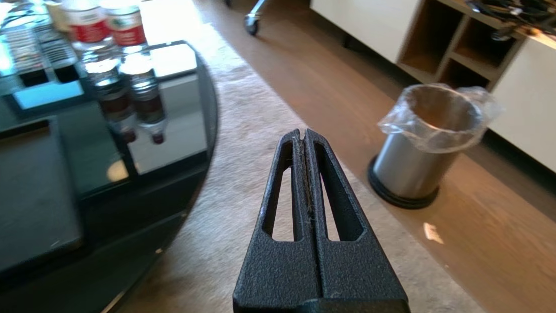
- Checking: how far is the surface at [81, 214] from my camera right now? (Unit: cm)
- About 38.8 centimetres
- How far from the surface at [434, 19] is the surface at [81, 214]? (Unit: cm)
- About 131.8 centimetres
- Of the surface at [434, 19] and the surface at [525, 241], is the latter farther from the camera? Write 1 for yes and 0 for no.
- 0
- Looking at this photo, what's the depth of the surface at [67, 179]? (Unit: cm)
- About 40.8 centimetres
- Taking 50 centimetres as the threshold, is the surface at [259, 112] beyond it from the camera? Write 1 for yes and 0 for no.
- 1
- What's the camera's distance to the surface at [400, 79]? (Unit: cm)
- About 148.1 centimetres
